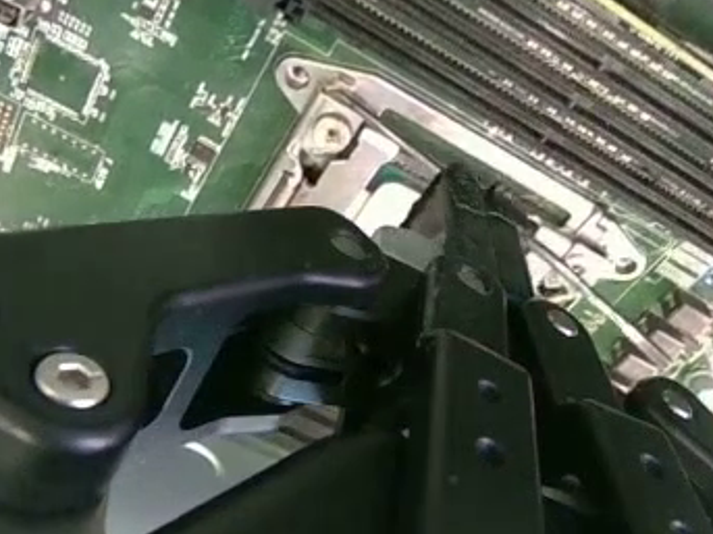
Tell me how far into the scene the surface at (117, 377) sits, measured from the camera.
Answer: Approx. 7.4 cm
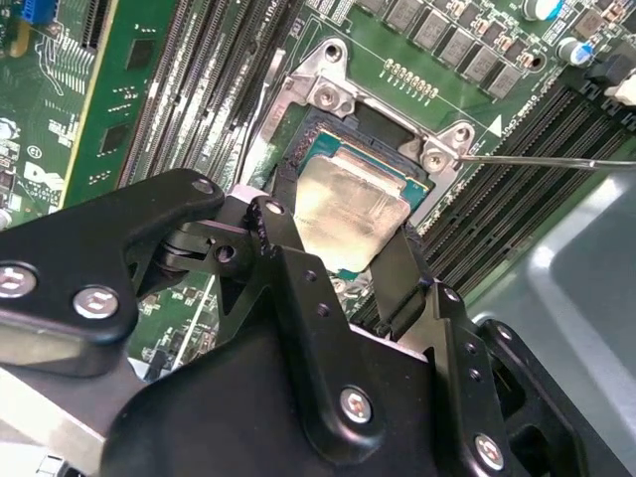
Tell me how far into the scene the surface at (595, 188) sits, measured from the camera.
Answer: Approx. 15.9 cm
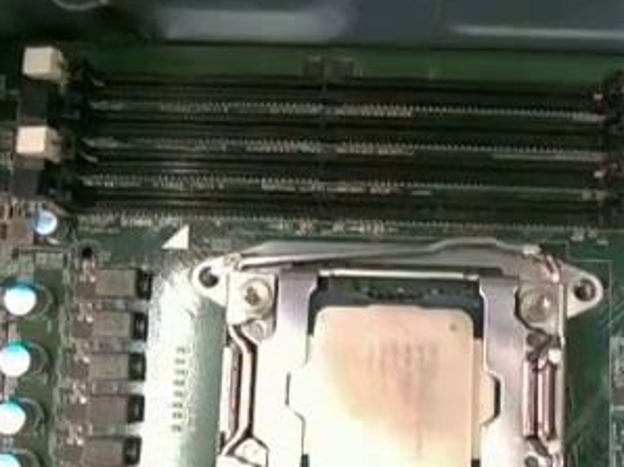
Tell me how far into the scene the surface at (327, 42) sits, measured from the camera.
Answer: Approx. 22.4 cm
